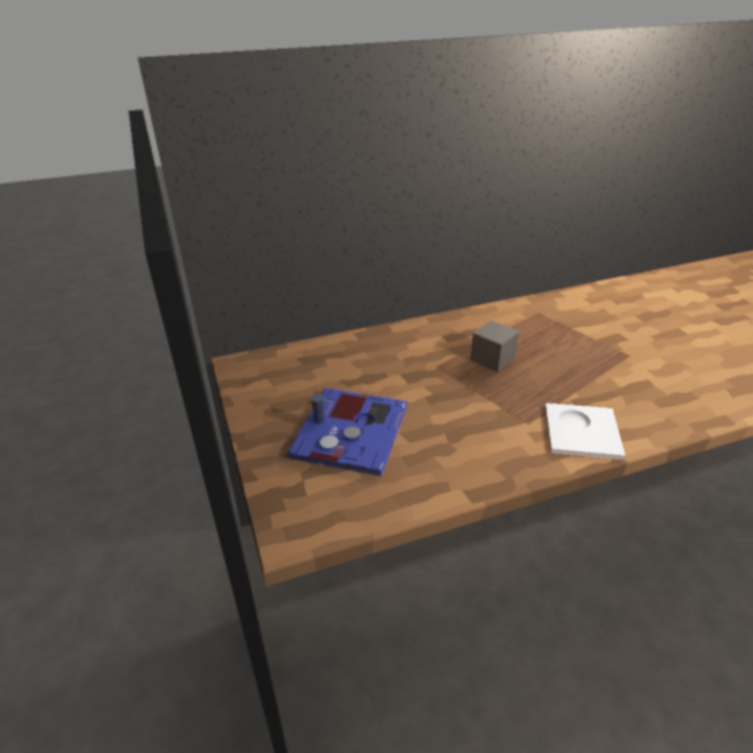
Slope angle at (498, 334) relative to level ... 1°
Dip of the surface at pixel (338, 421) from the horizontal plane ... 1°
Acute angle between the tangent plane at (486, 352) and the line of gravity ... 0°
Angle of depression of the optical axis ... 36°
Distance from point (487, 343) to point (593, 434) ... 24 centimeters
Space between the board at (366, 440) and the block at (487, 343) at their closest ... 18 centimeters
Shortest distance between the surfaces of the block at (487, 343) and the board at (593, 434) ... 12 centimeters
